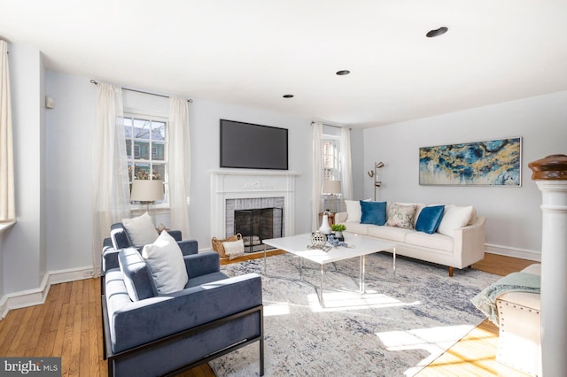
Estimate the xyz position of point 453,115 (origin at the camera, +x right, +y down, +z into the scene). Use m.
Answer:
(3.18, -1.37, 5.18)

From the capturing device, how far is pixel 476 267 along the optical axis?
3.94 m

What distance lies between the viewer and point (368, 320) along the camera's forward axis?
2.46m

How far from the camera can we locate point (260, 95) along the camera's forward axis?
422cm

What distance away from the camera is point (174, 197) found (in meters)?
4.12

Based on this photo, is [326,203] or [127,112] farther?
[326,203]

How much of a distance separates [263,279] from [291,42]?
2.70m

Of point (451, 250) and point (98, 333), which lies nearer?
point (98, 333)

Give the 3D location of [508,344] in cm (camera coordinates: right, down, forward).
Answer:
(153, 106, 187)

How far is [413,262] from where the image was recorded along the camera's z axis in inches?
165

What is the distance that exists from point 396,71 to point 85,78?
12.7 feet

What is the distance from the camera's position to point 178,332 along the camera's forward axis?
1.45 m

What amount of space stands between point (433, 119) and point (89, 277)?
6.34m

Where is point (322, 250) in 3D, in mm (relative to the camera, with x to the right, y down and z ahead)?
(434, 703, 3111)

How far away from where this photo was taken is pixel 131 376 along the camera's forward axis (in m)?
1.33

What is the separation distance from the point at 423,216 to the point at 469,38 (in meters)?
2.44

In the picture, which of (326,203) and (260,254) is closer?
(260,254)

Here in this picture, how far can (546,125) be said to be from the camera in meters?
4.17

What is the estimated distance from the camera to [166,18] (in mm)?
2268

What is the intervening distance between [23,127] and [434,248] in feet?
16.1

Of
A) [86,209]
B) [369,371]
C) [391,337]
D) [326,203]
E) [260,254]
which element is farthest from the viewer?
[326,203]

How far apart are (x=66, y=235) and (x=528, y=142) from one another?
674cm

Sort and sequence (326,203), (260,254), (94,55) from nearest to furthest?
(94,55), (260,254), (326,203)
